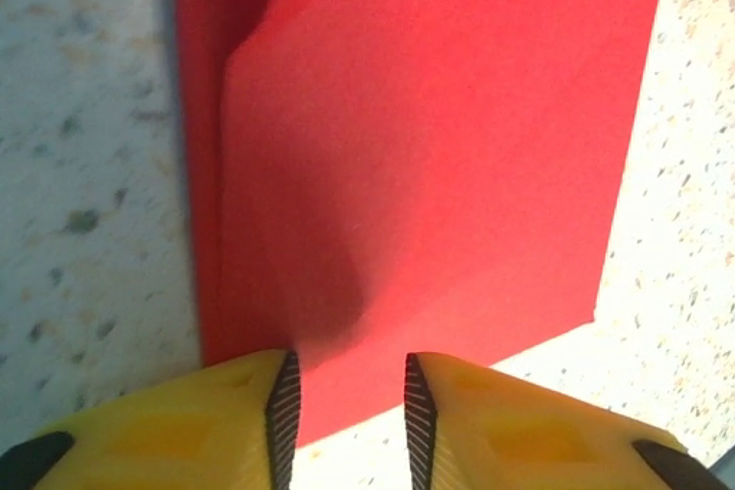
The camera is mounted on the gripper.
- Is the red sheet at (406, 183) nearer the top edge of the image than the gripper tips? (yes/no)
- Yes
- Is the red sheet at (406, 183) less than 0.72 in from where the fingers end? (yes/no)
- No
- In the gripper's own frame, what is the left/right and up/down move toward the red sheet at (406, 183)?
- Right by 0.3 in, then up by 1.2 in
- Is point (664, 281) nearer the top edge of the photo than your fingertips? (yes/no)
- Yes
